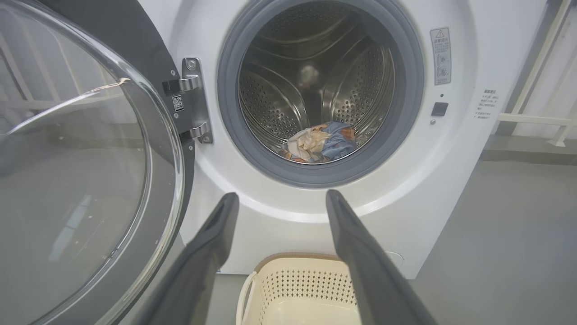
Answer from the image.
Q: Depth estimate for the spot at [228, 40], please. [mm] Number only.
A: 301
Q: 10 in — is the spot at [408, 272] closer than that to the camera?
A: no
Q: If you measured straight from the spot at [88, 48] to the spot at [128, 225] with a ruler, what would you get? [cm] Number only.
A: 19.4
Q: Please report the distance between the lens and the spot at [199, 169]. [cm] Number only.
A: 39.0
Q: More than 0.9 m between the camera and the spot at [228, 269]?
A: no
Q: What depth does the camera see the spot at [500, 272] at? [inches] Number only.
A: 21.8
